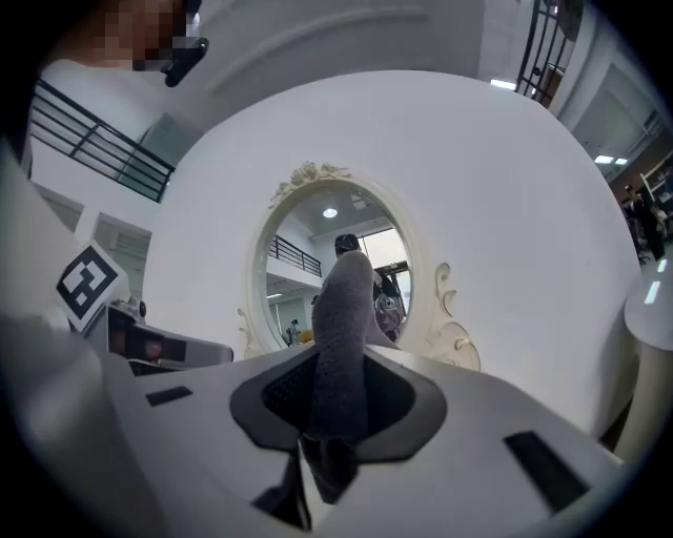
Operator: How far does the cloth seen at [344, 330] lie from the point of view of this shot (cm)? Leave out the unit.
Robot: 9.3
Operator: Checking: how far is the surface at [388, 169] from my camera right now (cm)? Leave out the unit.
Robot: 42.1
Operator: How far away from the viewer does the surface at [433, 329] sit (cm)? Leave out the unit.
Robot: 30.3
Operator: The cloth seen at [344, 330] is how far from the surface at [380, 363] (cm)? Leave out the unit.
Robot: 2.9
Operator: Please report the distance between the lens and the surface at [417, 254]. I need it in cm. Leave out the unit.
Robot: 34.2
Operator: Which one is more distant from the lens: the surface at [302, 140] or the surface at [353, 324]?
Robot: surface at [302, 140]
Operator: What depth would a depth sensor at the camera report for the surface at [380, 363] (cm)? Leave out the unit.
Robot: 7.3
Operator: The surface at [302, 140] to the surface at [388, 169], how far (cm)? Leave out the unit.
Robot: 43.5
